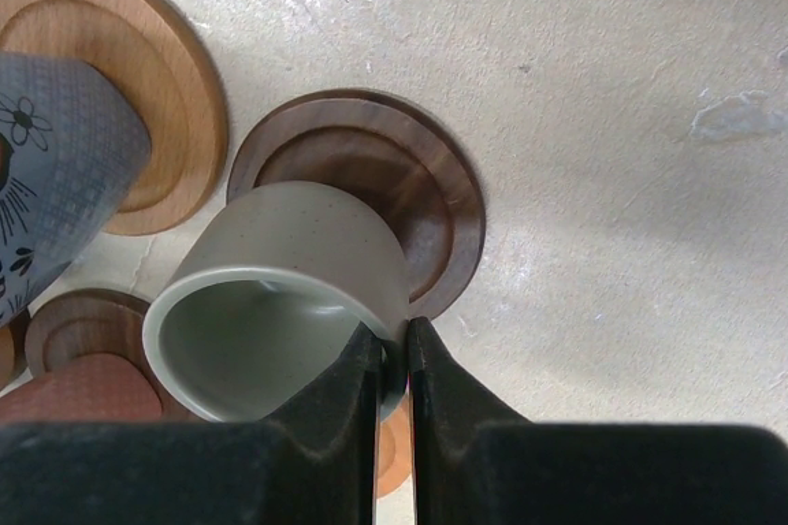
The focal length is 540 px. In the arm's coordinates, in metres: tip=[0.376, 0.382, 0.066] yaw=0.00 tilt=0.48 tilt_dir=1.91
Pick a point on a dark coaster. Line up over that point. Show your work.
Dark coaster: at (368, 144)
Going straight down, the gripper lands at: (417, 267)
Offset right in the image ≈ -0.015 m
Offset up in the image ≈ 0.043 m
Image right, in the arm's axes = (cos(yaw), sin(yaw)) = (cos(0.00), sin(0.00)) = (1.000, 0.000)
Image up, in the arm's axes = (-sin(yaw), cos(yaw)) = (0.000, 1.000)
Move = offset right · image right + offset up · image up = -0.015 · (1.000, 0.000) + 0.043 · (0.000, 1.000) = (-0.015, 0.043) m
New position = tip + move = (0.376, 0.382) + (-0.015, 0.043) = (0.361, 0.425) m
Length of the move = √((-0.015)² + 0.043²) = 0.046 m
Lined up before moving (within 0.02 m)? 0.046 ≥ 0.02, so no
